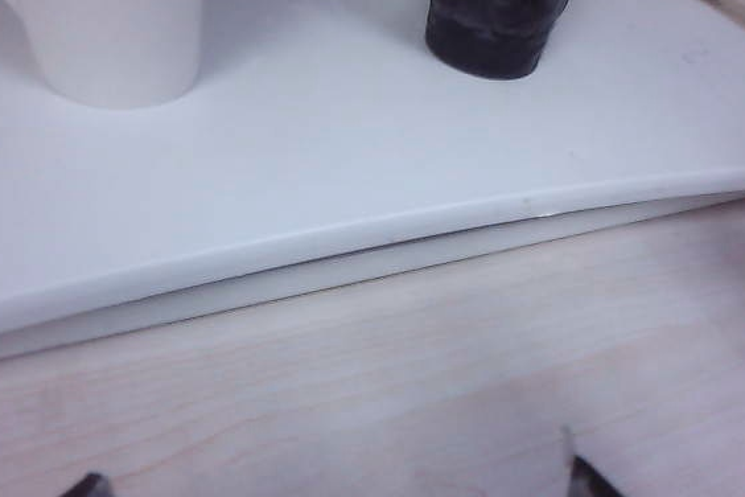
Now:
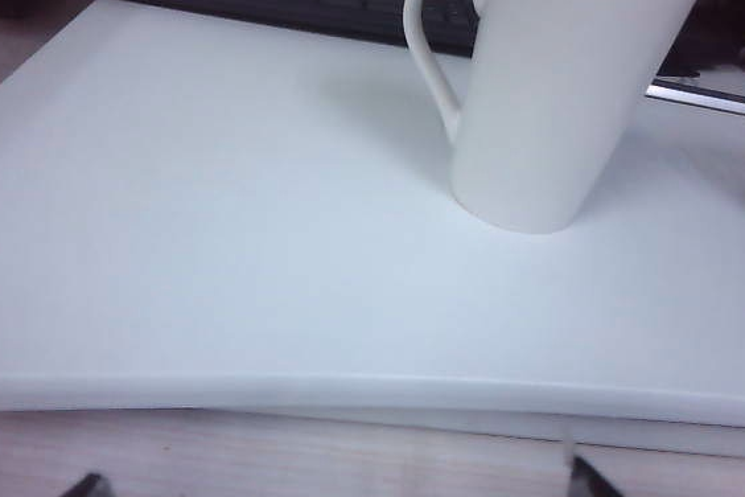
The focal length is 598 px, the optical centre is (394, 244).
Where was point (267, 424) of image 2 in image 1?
out of view
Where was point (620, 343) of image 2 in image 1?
[240, 197]
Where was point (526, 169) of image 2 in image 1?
[101, 37]
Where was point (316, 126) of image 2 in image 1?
out of view
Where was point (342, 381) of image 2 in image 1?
out of view
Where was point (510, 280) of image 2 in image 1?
[119, 164]
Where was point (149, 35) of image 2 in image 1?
out of view
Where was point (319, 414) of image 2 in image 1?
out of view
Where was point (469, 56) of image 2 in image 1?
out of view
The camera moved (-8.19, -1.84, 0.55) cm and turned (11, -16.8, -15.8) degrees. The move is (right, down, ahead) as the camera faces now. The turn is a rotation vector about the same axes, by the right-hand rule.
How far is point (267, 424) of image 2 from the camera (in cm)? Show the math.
Match in image 1: out of view, so can't triangulate
Depth ~ 23.4 cm
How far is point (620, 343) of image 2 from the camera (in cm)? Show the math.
Match in image 1: (240, 197)
Lens distortion: small
With the camera's turn undone = (240, 197) rotated by (-11, 16.8, 15.8) degrees = (419, 296)
Parallax in x = 419 - 620 = -201 px
Pixels from centre = 419 - 394 = 25 px
Depth = (focal length * move right - pixels from centre * move ahead) / parallax = (598 * (-8.19) - 25 * 0.55) / (-201) = (-4897.62 - 13.75) / (-201) = -4911.37 / (-201) = 24.4 cm
